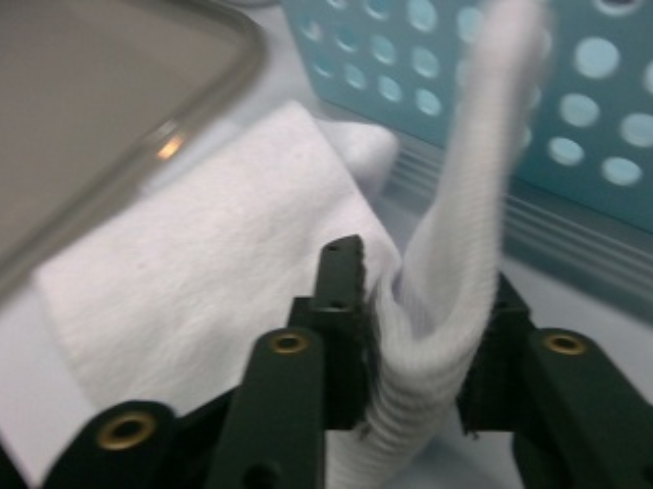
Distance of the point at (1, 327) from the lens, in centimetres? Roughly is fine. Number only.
16
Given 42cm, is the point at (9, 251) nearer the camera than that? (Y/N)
Y
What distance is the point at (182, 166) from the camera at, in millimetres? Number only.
181
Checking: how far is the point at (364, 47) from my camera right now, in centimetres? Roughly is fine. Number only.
14
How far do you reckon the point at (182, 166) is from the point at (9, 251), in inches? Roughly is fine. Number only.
3
